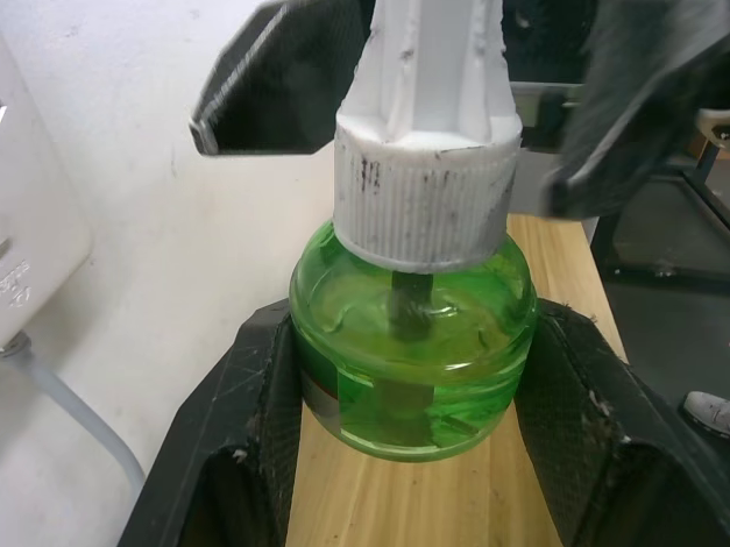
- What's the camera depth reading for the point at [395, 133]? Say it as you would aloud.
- Two inches.
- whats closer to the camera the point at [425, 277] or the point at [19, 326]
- The point at [425, 277].
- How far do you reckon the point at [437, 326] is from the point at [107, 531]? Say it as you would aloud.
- Eleven inches.
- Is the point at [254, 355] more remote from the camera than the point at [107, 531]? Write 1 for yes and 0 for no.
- 0
